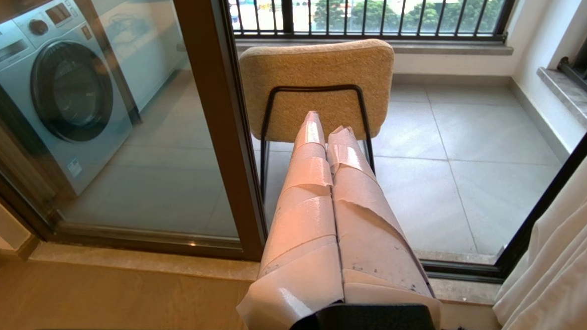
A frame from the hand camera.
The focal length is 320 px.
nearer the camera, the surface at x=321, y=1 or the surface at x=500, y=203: surface at x=500, y=203
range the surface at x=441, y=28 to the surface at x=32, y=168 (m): 2.50
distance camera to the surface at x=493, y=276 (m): 1.27
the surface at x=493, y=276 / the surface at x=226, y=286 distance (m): 1.08
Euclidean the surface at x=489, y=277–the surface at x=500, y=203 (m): 0.46
